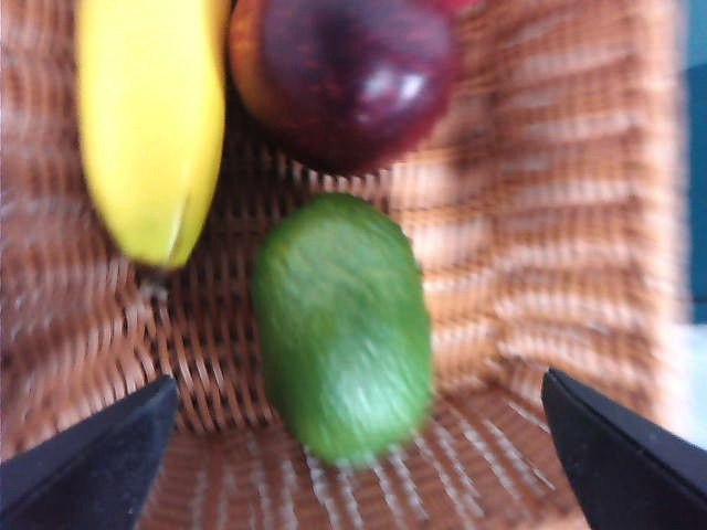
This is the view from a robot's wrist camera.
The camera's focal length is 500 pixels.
To put the wicker basket seen at (536, 204) at the avocado seen at (337, 286), which way in the frame must it move? Answer with up or down. Format: JSON
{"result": "down"}
Is the banana seen at (150, 55) more than 0.05 m distant from the gripper fingertips along a straight line? Format: JSON
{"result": true}
In terms of the image's left and right, which way does the wicker basket seen at (536, 204) go to reach the avocado seen at (337, 286)? Format: JSON
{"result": "left"}
Seen from the camera, does the dark maroon fruit seen at (345, 80) have to move closer or farther to get over to the wicker basket seen at (536, 204)? Format: JSON
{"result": "farther"}
To put the dark maroon fruit seen at (345, 80) where the banana seen at (150, 55) is, should it go right or left in the photo? Format: JSON
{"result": "left"}
